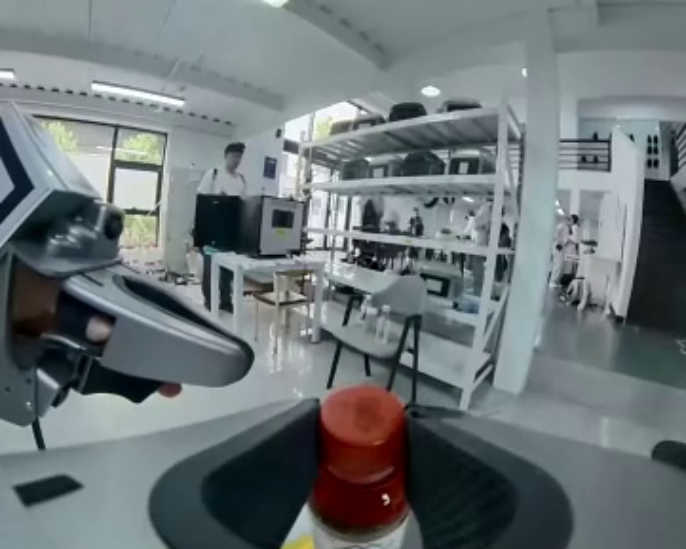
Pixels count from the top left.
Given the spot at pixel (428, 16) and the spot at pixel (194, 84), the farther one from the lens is the spot at pixel (194, 84).
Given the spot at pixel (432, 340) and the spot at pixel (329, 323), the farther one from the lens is the spot at pixel (329, 323).
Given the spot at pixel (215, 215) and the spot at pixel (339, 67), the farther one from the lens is the spot at pixel (339, 67).
